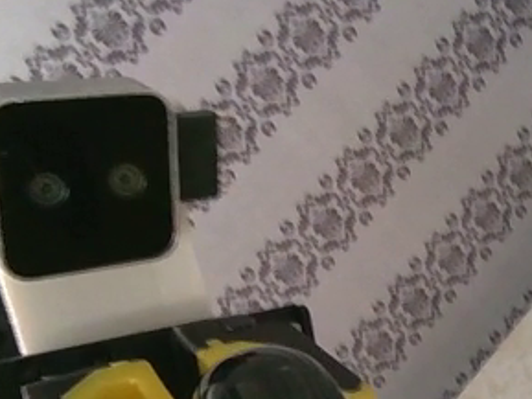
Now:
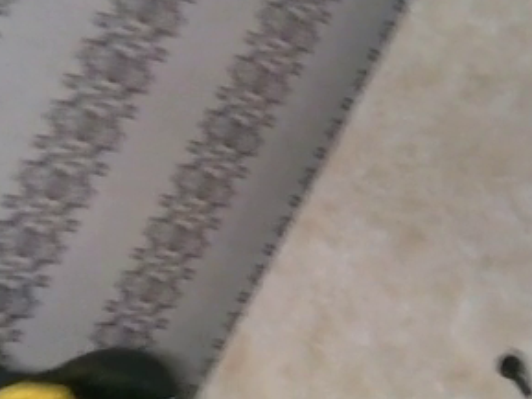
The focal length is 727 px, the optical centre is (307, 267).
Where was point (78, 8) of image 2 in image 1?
[307, 168]
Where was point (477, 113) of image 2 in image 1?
out of view
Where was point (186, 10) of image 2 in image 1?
[398, 185]
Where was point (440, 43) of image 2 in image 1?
out of view
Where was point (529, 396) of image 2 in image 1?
out of view
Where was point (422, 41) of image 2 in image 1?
out of view
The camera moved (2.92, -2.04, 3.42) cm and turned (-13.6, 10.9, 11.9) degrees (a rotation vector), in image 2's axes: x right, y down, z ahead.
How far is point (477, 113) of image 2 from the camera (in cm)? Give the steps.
In image 1: out of view, so can't triangulate
Depth ≈ 58.4 cm
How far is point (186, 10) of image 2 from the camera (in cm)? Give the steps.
In image 1: (398, 185)
Lens distortion: small
With the camera's turn undone = (398, 185) rotated by (13.6, -10.9, -11.9) degrees = (222, 0)
Shift in x = 222 − 186 = 36 px
Pixels from centre = 222 − 307 = -85 px
Depth = (focal length × move right − pixels from centre × move ahead) ÷ shift = (727 × 2.92 − (-85) × 3.42) ÷ 36 = (2122.84 − (-290.7)) ÷ 36 = 2413.54 ÷ 36 = 67.0 cm
